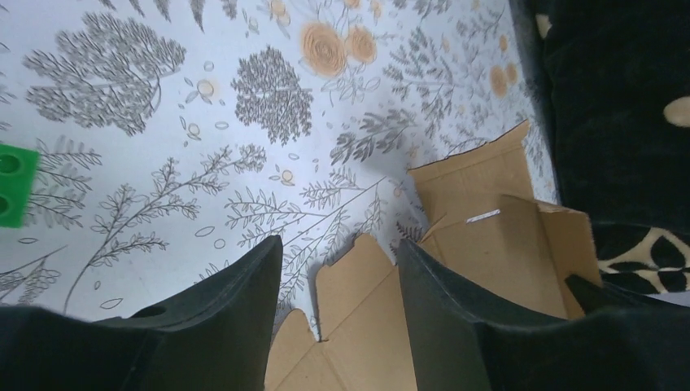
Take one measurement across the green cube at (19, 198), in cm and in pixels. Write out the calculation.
True size ≈ 3.1 cm
Edge pixels: (19, 147), (19, 227)
Size in the image = 227 - 147 = 80 px
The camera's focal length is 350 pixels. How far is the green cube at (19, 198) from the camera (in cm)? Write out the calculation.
Depth = focal length * true size / size in the image = 350 * 3.1 / 80 = 13.6 cm
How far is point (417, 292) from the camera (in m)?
0.109
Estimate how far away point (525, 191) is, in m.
0.284
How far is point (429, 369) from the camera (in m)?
0.095
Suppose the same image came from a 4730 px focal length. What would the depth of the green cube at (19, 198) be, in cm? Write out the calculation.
Depth = focal length * true size / size in the image = 4730 * 3.1 / 80 = 183.3 cm
